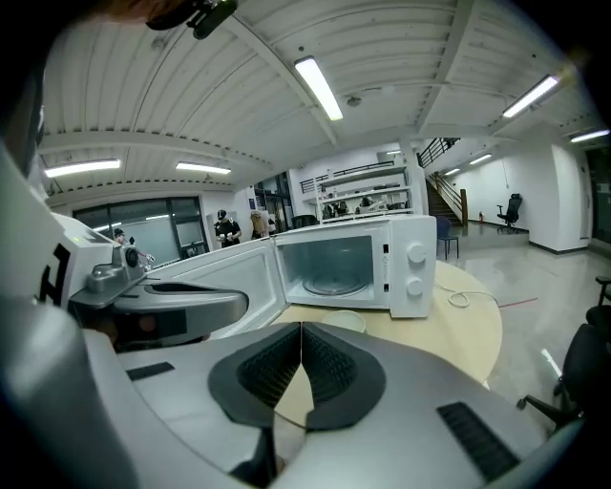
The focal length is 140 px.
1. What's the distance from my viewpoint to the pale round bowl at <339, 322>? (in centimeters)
Somewhere near 31.9 cm.
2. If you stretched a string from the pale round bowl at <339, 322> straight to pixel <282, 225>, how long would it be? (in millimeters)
Just about 5946 mm.
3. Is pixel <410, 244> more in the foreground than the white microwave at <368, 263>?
Yes.
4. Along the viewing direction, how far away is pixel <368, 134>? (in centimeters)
About 254.4 cm from the camera.
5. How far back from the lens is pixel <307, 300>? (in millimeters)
Roughly 459 mm.
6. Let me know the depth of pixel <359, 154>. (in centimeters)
Around 431.3 cm.
